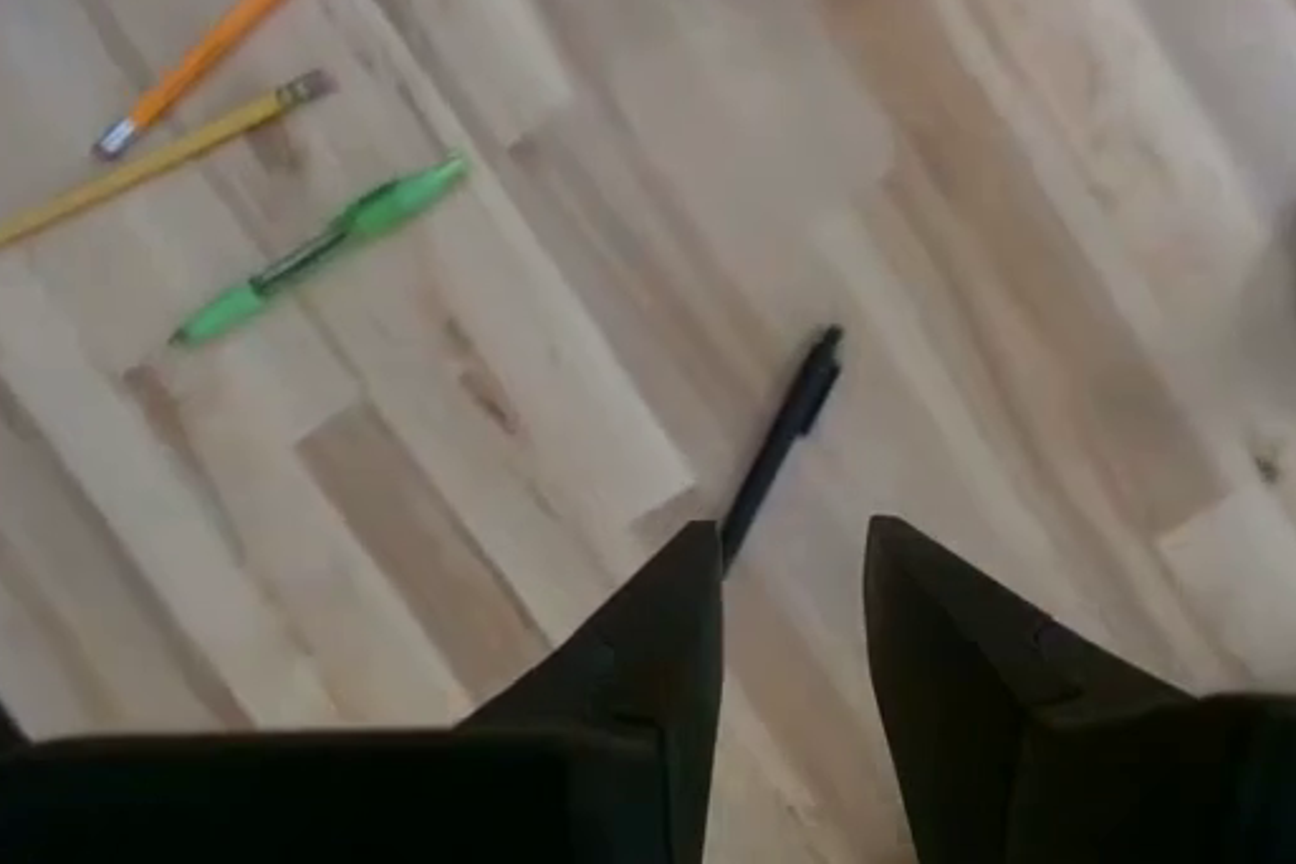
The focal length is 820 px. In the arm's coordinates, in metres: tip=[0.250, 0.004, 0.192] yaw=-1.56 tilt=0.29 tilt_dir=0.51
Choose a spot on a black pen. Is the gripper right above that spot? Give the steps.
Black pen: pixel (822, 370)
Going straight down, the gripper lands at: (815, 405)
Gap right in the image ≈ 0.002 m
Gap up in the image ≈ 0.013 m
Image right, in the arm's axes = (cos(yaw), sin(yaw)) = (cos(-1.56), sin(-1.56)) = (0.011, -1.000)
Image up, in the arm's axes = (-sin(yaw), cos(yaw)) = (1.000, 0.011)
Move = gap right × image right + gap up × image up = 0.002 × (0.011, -1.000) + 0.013 × (1.000, 0.011) = (0.013, -0.002) m
New position = tip + move = (0.250, 0.004) + (0.013, -0.002) = (0.263, 0.002) m
Length of the move = √(0.013² + (-0.002)²) = 0.013 m
Lined up (within 0.02 m)? 0.013 < 0.02, so yes
